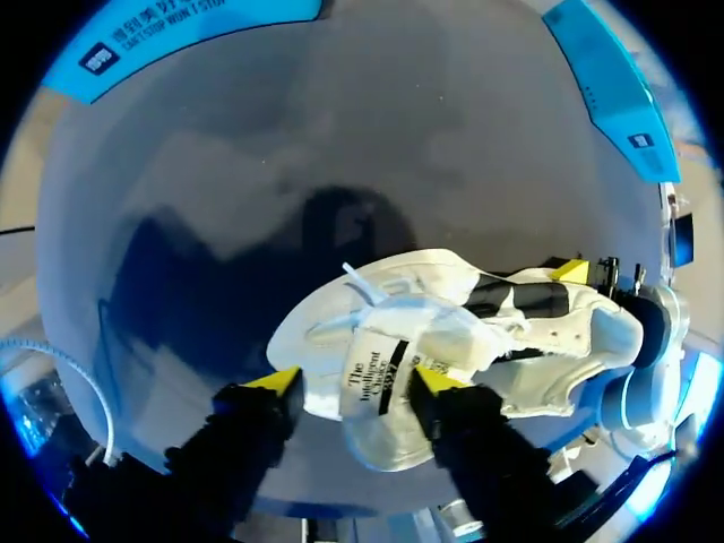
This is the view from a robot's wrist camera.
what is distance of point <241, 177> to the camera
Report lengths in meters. In camera coordinates, point <241, 177> has a depth of 0.149m.
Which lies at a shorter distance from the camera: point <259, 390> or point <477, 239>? Comparing point <259, 390> with point <477, 239>, the nearer to the camera is point <259, 390>.
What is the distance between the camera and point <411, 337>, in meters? The depth of point <411, 337> is 0.106m.
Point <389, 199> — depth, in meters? Point <389, 199> sits 0.163m from the camera.
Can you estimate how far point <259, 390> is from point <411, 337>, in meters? The distance separating point <411, 337> and point <259, 390> is roughly 0.070m.
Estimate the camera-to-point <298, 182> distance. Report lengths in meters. Looking through the camera, point <298, 182> is about 0.155m away.
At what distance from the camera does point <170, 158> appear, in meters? The depth of point <170, 158> is 0.136m.
